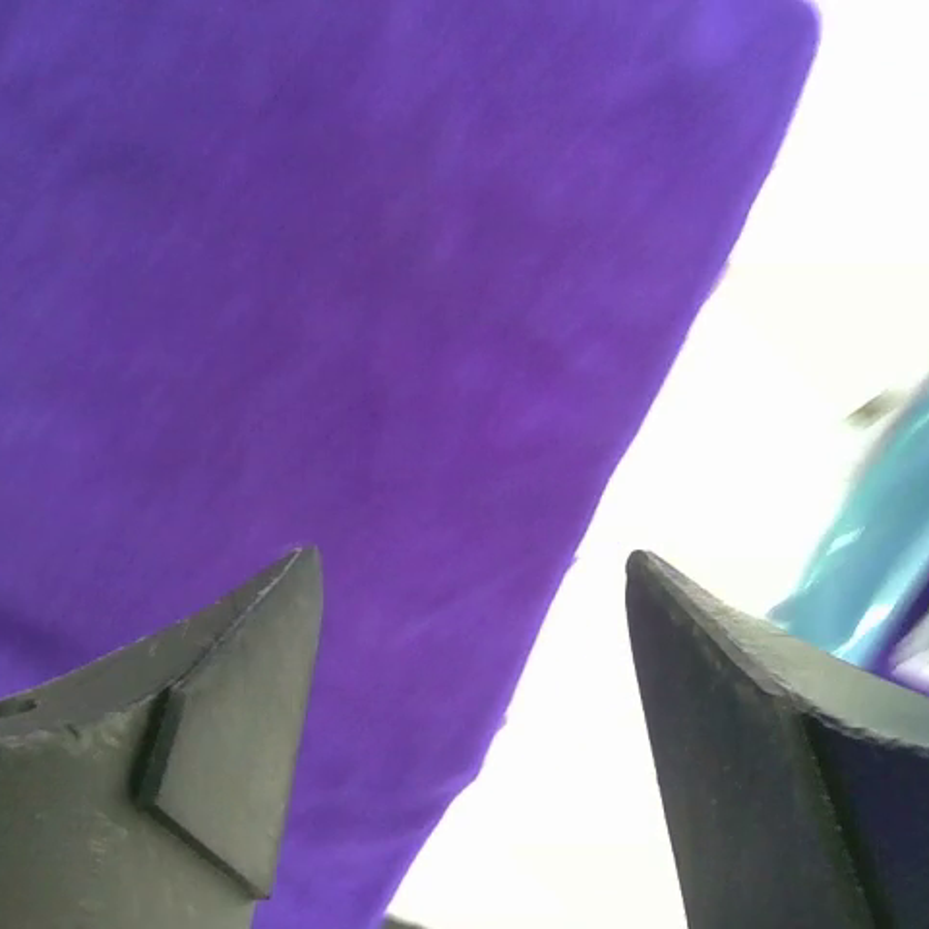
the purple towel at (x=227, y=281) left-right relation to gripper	Left
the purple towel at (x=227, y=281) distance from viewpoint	260 mm
